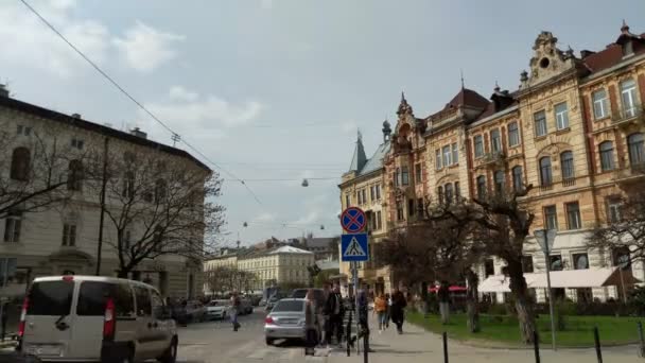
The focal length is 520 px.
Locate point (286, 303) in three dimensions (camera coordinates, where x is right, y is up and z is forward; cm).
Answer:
(-135, -461, 1969)

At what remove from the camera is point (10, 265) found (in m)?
17.4

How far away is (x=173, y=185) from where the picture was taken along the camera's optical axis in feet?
113

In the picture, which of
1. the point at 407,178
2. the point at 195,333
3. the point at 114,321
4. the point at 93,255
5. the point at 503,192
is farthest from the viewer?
the point at 407,178

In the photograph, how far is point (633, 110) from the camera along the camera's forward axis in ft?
112

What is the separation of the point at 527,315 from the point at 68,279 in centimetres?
1357

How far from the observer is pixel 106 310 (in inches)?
401

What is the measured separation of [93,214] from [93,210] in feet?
1.13

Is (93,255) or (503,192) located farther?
(93,255)

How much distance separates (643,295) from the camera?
22078mm

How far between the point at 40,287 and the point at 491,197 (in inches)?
767

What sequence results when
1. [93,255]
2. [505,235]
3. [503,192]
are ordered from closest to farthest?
1. [505,235]
2. [503,192]
3. [93,255]

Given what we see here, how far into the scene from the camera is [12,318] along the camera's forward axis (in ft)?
92.0

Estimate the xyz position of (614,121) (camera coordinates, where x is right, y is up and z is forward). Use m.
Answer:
(19.72, 4.04, 35.03)

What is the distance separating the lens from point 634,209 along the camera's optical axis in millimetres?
22875

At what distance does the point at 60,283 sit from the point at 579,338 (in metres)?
15.9

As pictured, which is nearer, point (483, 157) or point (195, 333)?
point (195, 333)

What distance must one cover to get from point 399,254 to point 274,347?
2294cm

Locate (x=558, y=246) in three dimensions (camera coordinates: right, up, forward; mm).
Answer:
(17588, -4861, 38688)

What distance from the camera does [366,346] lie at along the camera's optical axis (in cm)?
1199

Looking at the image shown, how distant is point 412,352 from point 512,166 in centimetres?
3190

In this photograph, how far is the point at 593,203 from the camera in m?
36.5
